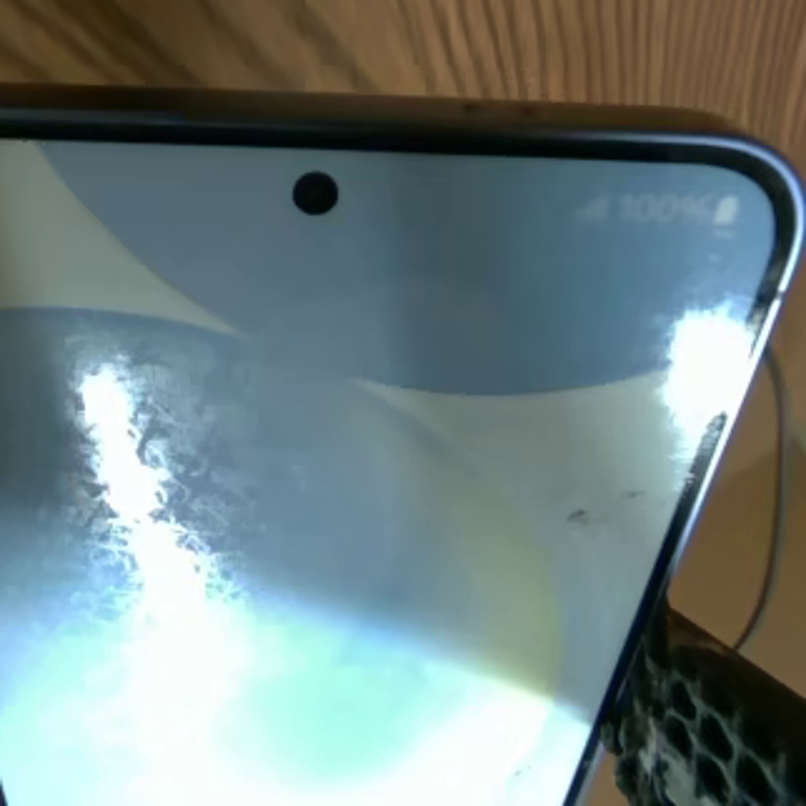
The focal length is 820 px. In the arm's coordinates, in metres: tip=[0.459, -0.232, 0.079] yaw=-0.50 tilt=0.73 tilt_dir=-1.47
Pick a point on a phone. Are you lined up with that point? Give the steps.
Phone: at (309, 351)
Where the gripper would land if it went straight down: (299, 644)
Offset right in the image ≈ 0.008 m
Offset up in the image ≈ 0.040 m
Image right, in the arm's axes = (cos(yaw), sin(yaw)) = (cos(-0.50), sin(-0.50)) = (0.878, -0.479)
Image up, in the arm's axes = (-sin(yaw), cos(yaw)) = (0.479, 0.878)
Move = offset right × image right + offset up × image up = 0.008 × (0.878, -0.479) + 0.040 × (0.479, 0.878) = (0.026, 0.031) m
New position = tip + move = (0.459, -0.232) + (0.026, 0.031) = (0.485, -0.201) m
Length of the move = √(0.026² + 0.031²) = 0.040 m
Lined up (within 0.02 m)? 0.040 ≥ 0.02, so no
